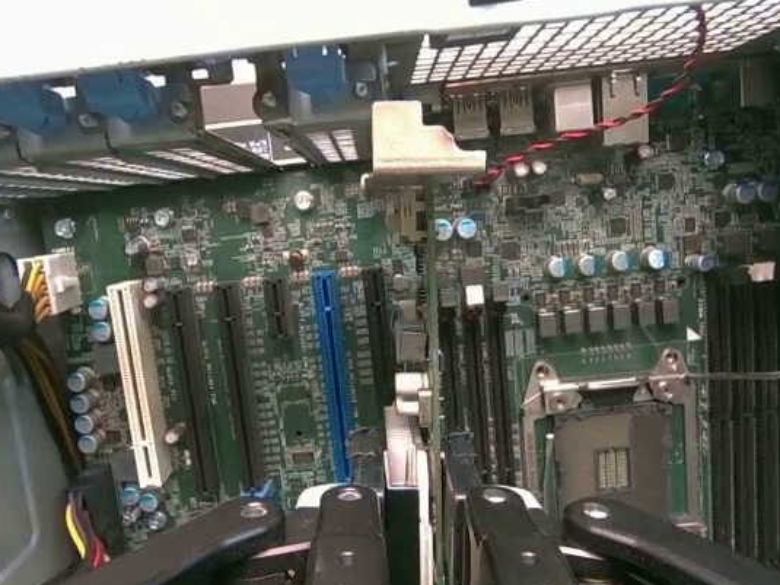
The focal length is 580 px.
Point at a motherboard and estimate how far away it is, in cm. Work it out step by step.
Position in the image: (242, 339)
Edges: (66, 334), (708, 316)
Apparent span = sqrt((708 - 66)^2 + (334 - 316)^2) = 642 px
Real span ≈ 27.4 cm
Distance from the camera = focal length * real span / apparent span = 580 * 27.4 / 642 = 24.8 cm
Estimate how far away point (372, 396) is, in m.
0.246
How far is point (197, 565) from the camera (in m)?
0.086
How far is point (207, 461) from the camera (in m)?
0.241
